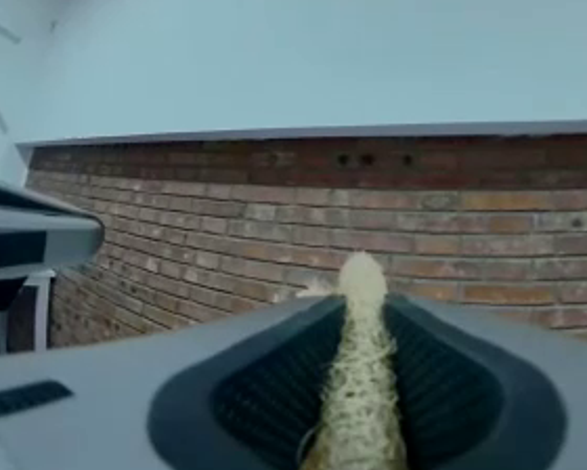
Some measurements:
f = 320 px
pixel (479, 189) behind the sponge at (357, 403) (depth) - 61.5 centimetres
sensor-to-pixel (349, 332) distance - 11.8 centimetres
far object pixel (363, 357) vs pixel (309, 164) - Pixel (309, 164)
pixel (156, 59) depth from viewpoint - 114.8 centimetres
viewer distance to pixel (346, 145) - 89.5 centimetres
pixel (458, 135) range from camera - 74.5 centimetres
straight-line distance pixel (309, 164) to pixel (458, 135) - 44.9 centimetres
